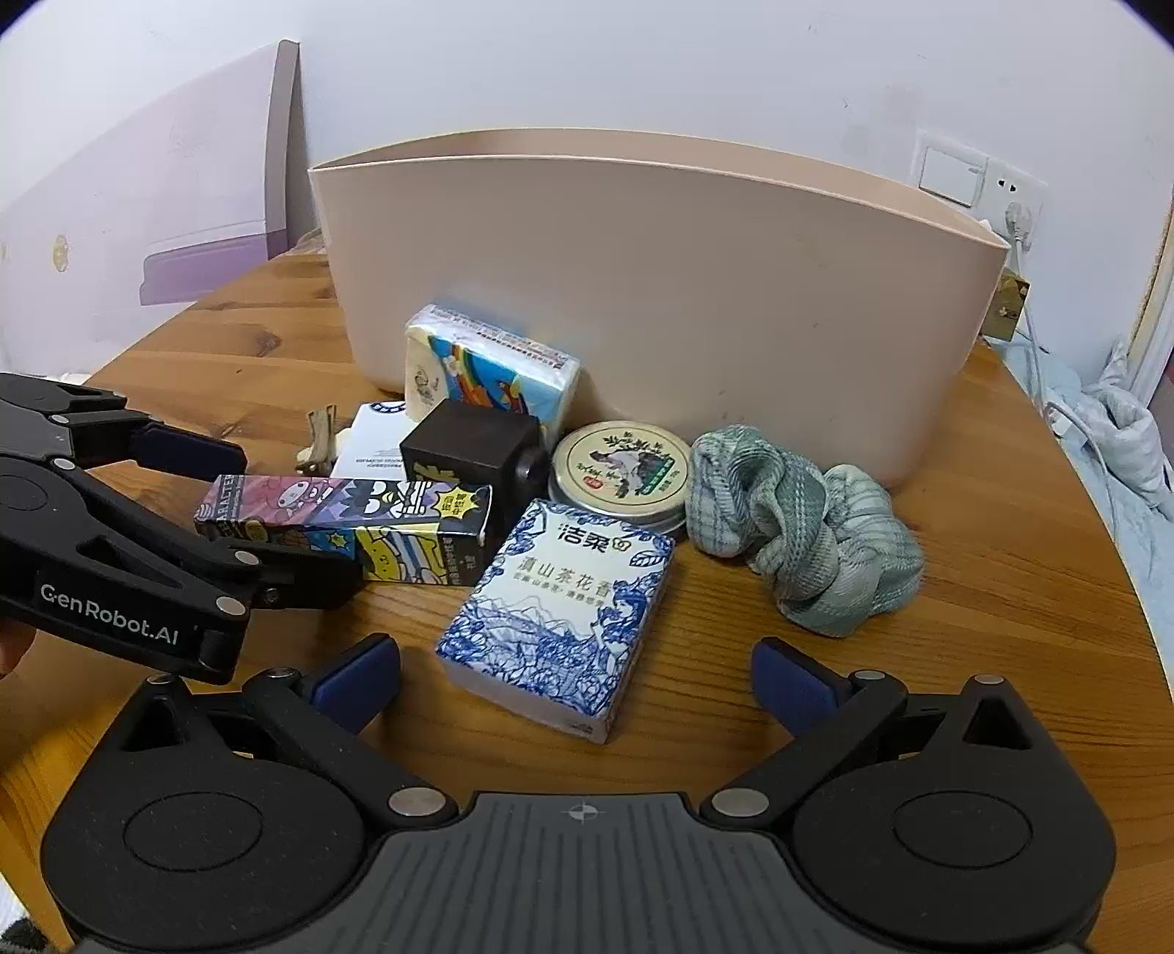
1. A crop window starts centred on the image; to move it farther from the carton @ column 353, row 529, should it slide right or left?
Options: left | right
right
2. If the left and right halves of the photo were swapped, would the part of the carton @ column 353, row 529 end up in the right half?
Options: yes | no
yes
